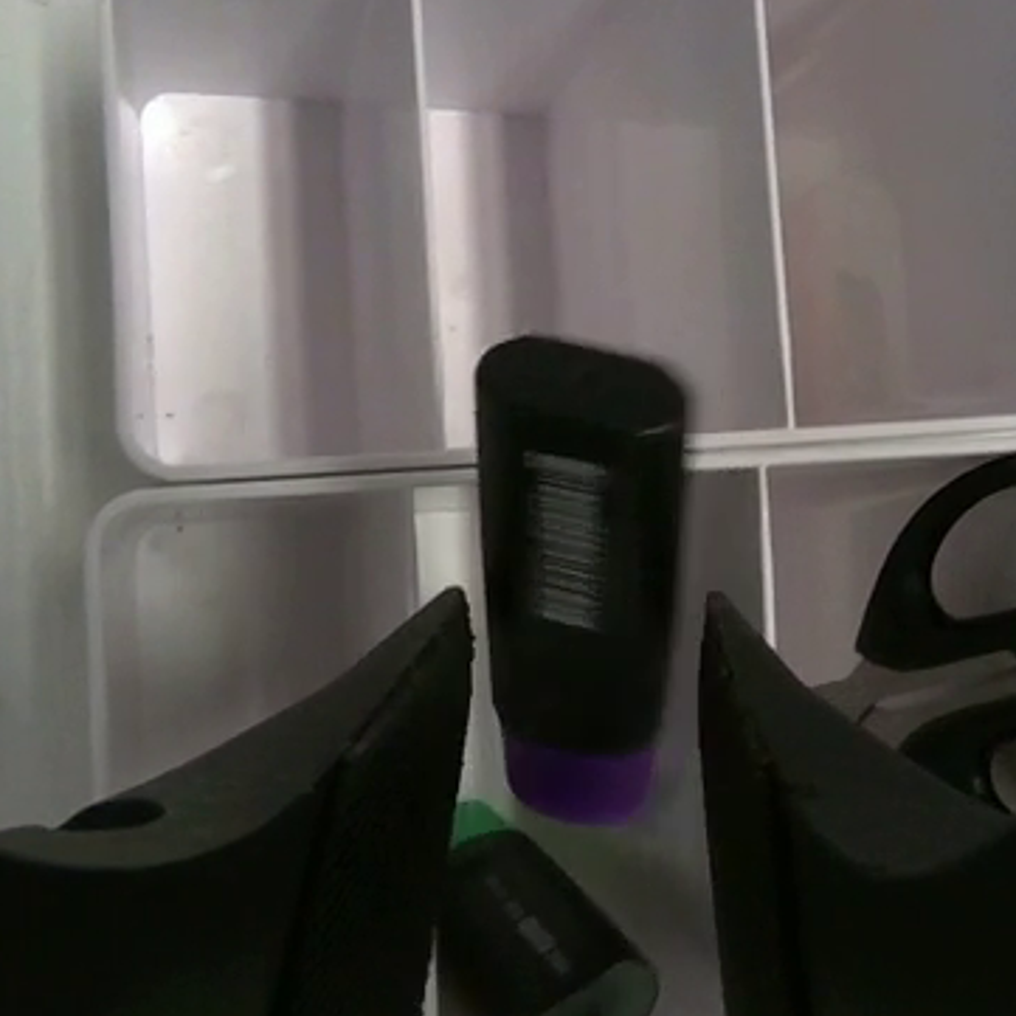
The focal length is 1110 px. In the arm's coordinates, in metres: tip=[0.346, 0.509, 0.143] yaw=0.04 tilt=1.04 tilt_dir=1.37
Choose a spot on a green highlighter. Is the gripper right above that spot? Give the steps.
Green highlighter: pixel (530, 949)
Spot straight below the gripper: (581, 618)
Error right in the image ≈ 0.001 m
Error up in the image ≈ -0.051 m
Image right, in the arm's axes = (cos(yaw), sin(yaw)) = (cos(0.04), sin(0.04)) = (0.999, 0.040)
Image up, in the arm's axes = (-sin(yaw), cos(yaw)) = (-0.040, 0.999)
Move = error right × image right + error up × image up = 0.001 × (0.999, 0.040) + (-0.051) × (-0.040, 0.999) = (0.003, -0.051) m
Target = tip + move = (0.346, 0.509) + (0.003, -0.051) = (0.349, 0.458) m
Length of the move = √(0.003² + (-0.051)²) = 0.051 m
Lined up (within 0.02 m)? 0.051 ≥ 0.02, so no
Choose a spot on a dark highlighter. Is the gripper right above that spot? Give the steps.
Dark highlighter: pixel (581, 423)
Spot straight below the gripper: (581, 618)
Error right in the image ≈ -0.013 m
Error up in the image ≈ 0.020 m
Image right, in the arm's axes = (cos(yaw), sin(yaw)) = (cos(0.04), sin(0.04)) = (0.999, 0.040)
Image up, in the arm's axes = (-sin(yaw), cos(yaw)) = (-0.040, 0.999)
Move = error right × image right + error up × image up = -0.013 × (0.999, 0.040) + 0.020 × (-0.040, 0.999) = (-0.014, 0.019) m
Target = tip + move = (0.346, 0.509) + (-0.014, 0.019) = (0.332, 0.528) m
Length of the move = √((-0.014)² + 0.019²) = 0.024 m
Lined up (within 0.02 m)? 0.024 ≥ 0.02, so no
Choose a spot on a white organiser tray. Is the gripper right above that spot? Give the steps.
White organiser tray: pixel (744, 119)
Spot straight below the gripper: (581, 618)
Error right in the image ≈ 0.028 m
Error up in the image ≈ 0.078 m
Image right, in the arm's axes = (cos(yaw), sin(yaw)) = (cos(0.04), sin(0.04)) = (0.999, 0.040)
Image up, in the arm's axes = (-sin(yaw), cos(yaw)) = (-0.040, 0.999)
Move = error right × image right + error up × image up = 0.028 × (0.999, 0.040) + 0.078 × (-0.040, 0.999) = (0.025, 0.079) m
Target = tip + move = (0.346, 0.509) + (0.025, 0.079) = (0.371, 0.588) m
Length of the move = √(0.025² + 0.079²) = 0.083 m
Lined up (within 0.02 m)? 0.083 ≥ 0.02, so no
